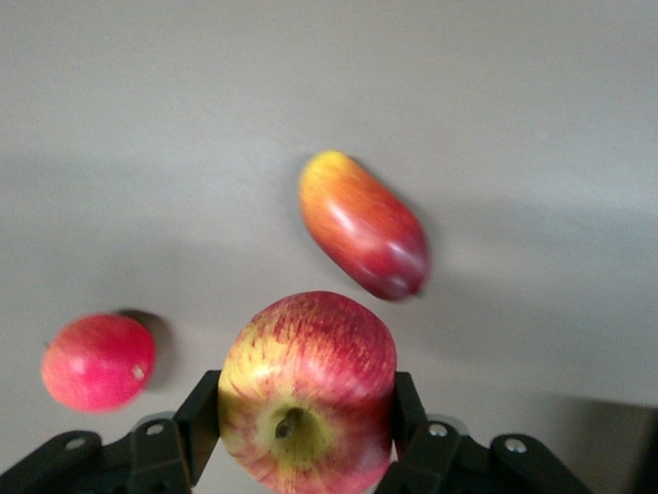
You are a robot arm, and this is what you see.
Operator: Looking at this photo, what's the depth of the plain red round fruit seen at (99, 363), in centimeters? Number only.
Robot: 29.0
Operator: Quick check: how far is the plain red round fruit seen at (99, 363) from the red apple seen at (308, 383), in centimeters? Number only.
Robot: 23.5
Operator: Camera distance of the spot at (88, 342), in centimeters? Number only.
Robot: 29.4
Operator: At what distance from the camera does the red apple seen at (308, 383) appear, in centimeters? Number only.
Robot: 12.7
Operator: Find the distance between the spot at (269, 107) and the camera. Measure in centimeters. Number only.
Robot: 31.2
Operator: distance camera the spot at (376, 57)
Measure in centimeters. Number only.
Robot: 29.8
